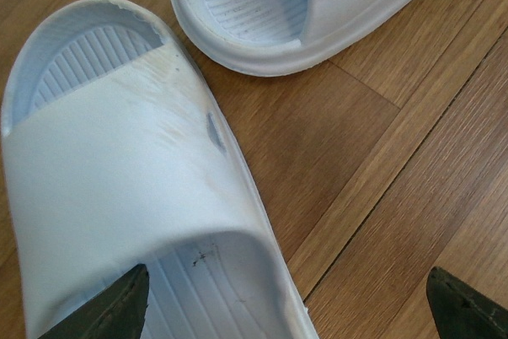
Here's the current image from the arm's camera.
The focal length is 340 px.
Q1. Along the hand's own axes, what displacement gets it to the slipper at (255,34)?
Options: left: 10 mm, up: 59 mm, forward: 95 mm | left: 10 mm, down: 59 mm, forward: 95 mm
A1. left: 10 mm, up: 59 mm, forward: 95 mm

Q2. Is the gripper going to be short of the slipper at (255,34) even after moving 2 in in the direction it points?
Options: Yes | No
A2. Yes

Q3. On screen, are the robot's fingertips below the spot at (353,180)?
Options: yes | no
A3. yes

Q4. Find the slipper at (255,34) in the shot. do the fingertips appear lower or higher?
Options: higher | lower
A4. lower

